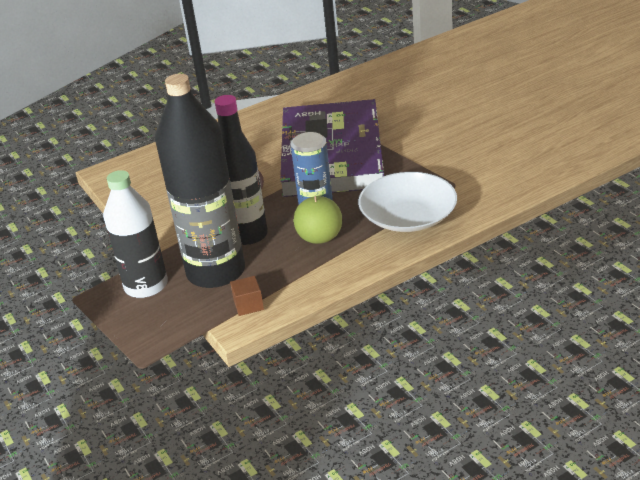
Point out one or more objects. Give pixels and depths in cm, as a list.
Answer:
- bottle [133, 238]: 135.0 cm
- can [311, 166]: 145.2 cm

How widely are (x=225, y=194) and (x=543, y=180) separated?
0.525 m

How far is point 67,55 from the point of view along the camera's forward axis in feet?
13.297

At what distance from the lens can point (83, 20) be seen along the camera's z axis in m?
4.057

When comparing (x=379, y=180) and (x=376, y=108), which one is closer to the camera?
(x=379, y=180)

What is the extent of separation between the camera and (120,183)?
4.319ft

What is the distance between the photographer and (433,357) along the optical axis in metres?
2.606

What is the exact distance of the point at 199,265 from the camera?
139.1 centimetres

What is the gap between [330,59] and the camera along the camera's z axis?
9.202ft

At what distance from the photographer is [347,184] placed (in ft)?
5.152

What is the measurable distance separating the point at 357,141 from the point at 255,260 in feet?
1.018

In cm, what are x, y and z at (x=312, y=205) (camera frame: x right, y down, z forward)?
(-1.1, -5.0, 143.9)

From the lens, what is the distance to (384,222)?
149.1 centimetres

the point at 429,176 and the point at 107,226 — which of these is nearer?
the point at 107,226

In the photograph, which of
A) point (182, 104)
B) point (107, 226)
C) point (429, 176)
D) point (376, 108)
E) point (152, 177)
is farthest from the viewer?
point (376, 108)

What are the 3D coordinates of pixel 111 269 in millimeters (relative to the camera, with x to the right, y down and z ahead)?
(-645, 91, 3052)

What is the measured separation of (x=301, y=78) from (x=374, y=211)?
2512 mm

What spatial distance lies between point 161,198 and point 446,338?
49.14 inches
